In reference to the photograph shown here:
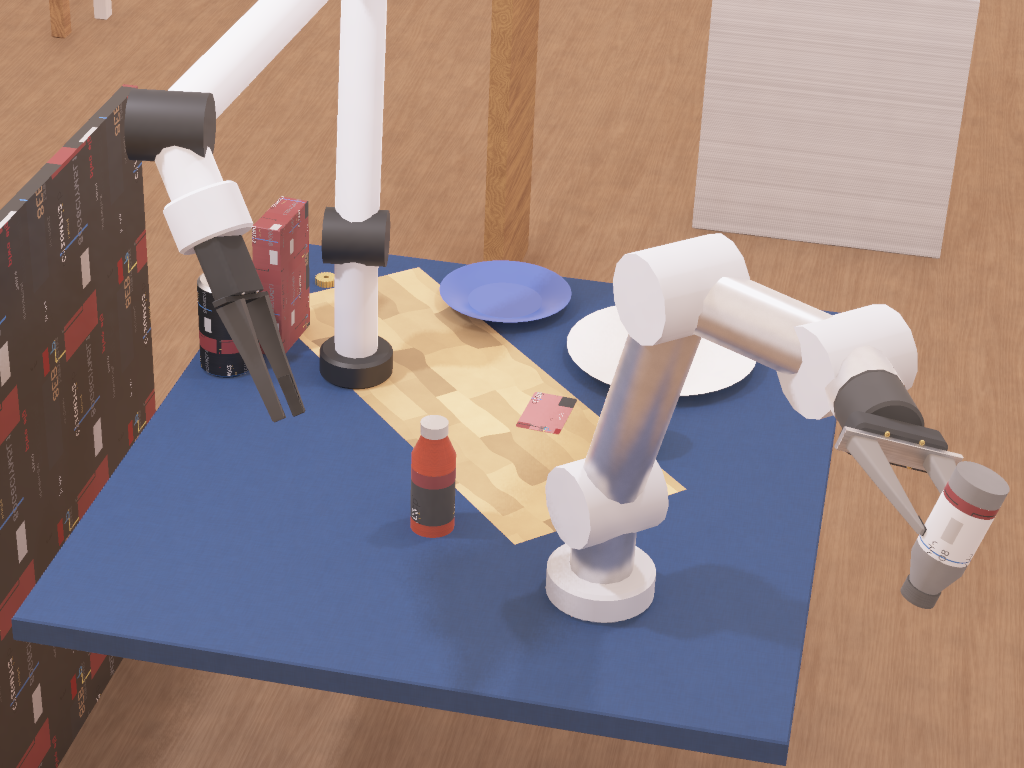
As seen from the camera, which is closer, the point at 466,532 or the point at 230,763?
the point at 466,532

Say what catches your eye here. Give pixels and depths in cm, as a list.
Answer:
- card (546, 413): 253.1 cm
- plate (505, 291): 279.0 cm

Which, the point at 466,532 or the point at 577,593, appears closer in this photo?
the point at 577,593

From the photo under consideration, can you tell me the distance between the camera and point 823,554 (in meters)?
3.411

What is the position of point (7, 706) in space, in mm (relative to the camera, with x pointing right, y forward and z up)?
(-642, 2687, -410)

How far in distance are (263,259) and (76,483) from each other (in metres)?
0.477

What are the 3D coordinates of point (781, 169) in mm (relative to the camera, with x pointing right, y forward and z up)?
(551, 4317, 438)

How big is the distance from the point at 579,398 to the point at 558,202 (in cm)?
198.8

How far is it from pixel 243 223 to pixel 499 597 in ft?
1.639

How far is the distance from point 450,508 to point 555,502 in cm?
17.2

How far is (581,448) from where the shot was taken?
8.095 ft

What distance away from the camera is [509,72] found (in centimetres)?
384.0

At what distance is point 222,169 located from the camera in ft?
15.067

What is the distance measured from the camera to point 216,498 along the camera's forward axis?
7.706 ft

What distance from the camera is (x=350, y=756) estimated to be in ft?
9.650

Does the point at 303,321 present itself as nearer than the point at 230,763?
Yes

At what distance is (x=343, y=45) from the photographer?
7.995ft

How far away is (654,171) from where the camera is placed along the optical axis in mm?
4668
